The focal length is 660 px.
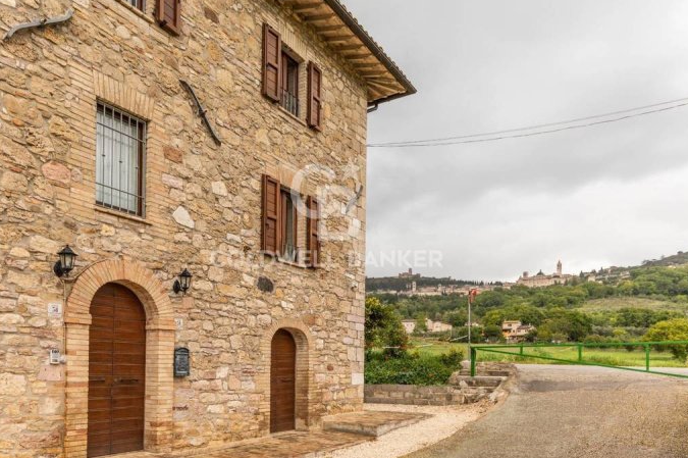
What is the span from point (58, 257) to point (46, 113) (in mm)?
1527

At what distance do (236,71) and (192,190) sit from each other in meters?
2.16

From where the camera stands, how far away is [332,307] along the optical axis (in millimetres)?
12417

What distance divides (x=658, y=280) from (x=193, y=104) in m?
45.5

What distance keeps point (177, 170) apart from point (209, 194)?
2.24ft

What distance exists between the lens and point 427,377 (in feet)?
53.8

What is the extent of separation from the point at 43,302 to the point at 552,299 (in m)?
38.9

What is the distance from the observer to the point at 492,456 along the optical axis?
8.96m

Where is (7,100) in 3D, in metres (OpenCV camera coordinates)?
(-3.37, -1.29, 6.55)

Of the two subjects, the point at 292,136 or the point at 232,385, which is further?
the point at 292,136

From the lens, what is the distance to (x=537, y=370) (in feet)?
58.0

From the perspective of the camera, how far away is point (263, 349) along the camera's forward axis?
1018cm

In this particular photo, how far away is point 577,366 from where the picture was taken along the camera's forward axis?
61.1ft

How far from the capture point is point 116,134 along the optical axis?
314 inches

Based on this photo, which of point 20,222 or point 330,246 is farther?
point 330,246

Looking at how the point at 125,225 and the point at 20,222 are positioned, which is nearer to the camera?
the point at 20,222

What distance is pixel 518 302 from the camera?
124ft

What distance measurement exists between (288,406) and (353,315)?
2.57 meters

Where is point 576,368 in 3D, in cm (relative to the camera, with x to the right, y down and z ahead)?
(635, 382, 1792)

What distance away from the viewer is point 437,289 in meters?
41.6

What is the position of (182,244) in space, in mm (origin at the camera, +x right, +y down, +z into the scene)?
(-2133, 203, 8663)

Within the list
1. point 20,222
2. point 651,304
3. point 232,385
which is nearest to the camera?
point 20,222

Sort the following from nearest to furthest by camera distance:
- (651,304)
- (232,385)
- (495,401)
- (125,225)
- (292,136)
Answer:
1. (125,225)
2. (232,385)
3. (292,136)
4. (495,401)
5. (651,304)
